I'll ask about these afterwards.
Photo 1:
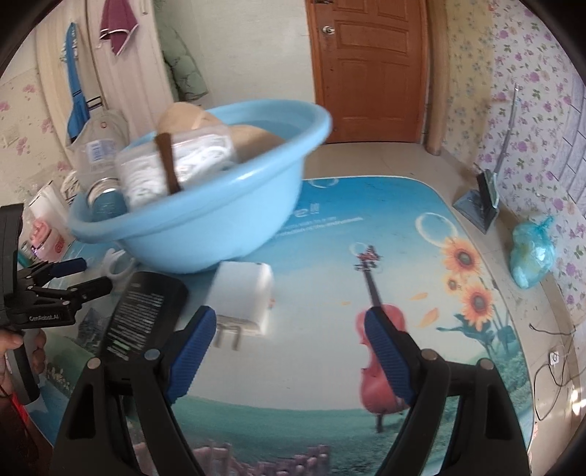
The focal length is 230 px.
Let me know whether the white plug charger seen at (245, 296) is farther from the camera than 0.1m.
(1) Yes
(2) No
(1) Yes
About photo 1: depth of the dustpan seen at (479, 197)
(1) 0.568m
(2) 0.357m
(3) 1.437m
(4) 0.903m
(4) 0.903m
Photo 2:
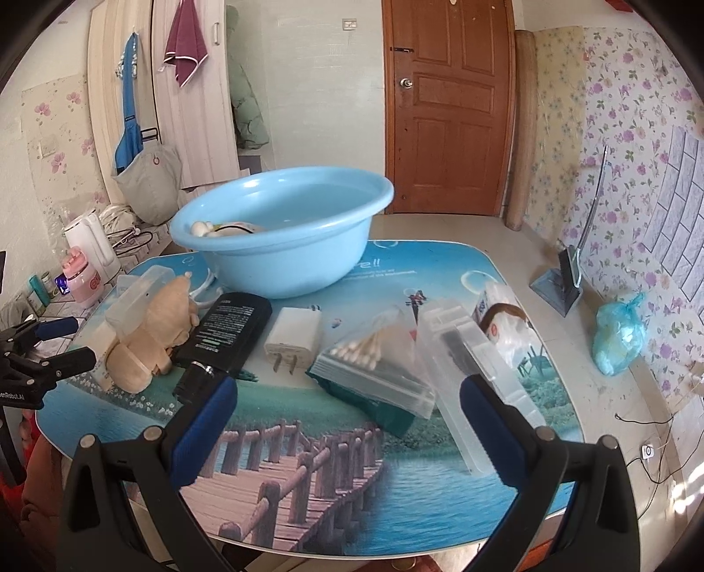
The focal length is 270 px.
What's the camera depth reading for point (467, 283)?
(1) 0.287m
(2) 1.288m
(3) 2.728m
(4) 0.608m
(1) 0.287m
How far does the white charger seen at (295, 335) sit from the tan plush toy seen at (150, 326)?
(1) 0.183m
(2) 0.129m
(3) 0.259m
(2) 0.129m
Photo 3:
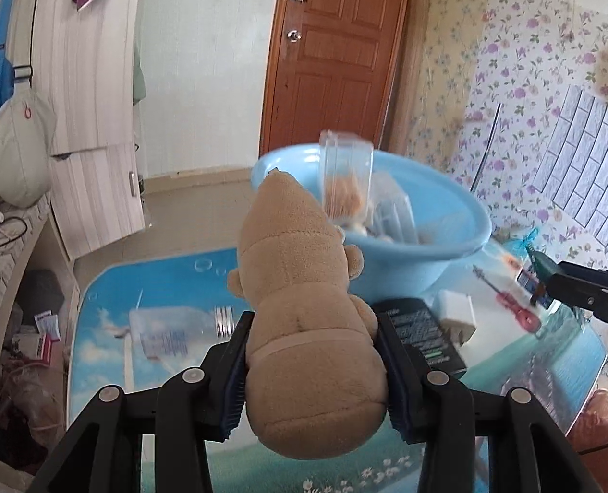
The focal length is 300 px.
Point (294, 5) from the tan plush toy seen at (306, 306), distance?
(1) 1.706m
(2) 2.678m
(1) 1.706m
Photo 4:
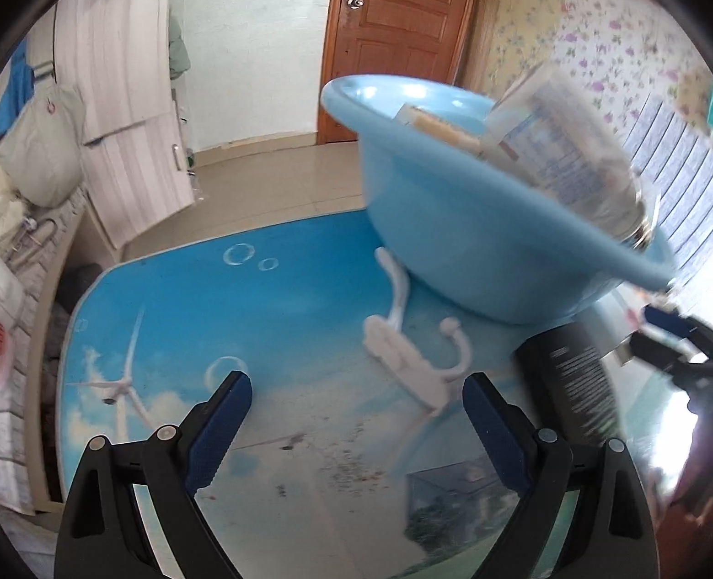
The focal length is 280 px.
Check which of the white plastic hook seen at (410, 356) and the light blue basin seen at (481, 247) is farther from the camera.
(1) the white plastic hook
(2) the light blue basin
(1) the white plastic hook
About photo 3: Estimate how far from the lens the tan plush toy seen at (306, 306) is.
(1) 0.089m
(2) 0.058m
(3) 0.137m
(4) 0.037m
(1) 0.089m
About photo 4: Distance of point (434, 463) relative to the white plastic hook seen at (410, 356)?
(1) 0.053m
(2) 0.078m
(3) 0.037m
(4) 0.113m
(1) 0.053m
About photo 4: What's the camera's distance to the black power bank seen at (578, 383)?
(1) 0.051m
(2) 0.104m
(2) 0.104m
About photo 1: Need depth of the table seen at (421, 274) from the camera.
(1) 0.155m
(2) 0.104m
(1) 0.155m
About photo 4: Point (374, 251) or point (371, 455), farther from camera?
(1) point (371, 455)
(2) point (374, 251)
(2) point (374, 251)
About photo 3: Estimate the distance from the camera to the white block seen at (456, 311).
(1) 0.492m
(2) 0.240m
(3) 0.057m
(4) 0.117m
(2) 0.240m
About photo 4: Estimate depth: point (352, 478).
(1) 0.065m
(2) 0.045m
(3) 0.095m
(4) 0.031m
(3) 0.095m
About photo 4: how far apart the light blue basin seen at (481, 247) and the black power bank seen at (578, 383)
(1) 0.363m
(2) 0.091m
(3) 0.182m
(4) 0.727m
(2) 0.091m
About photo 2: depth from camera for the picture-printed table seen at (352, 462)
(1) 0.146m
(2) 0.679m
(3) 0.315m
(1) 0.146m
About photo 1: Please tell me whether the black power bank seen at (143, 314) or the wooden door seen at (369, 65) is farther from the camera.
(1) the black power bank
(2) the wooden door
(2) the wooden door
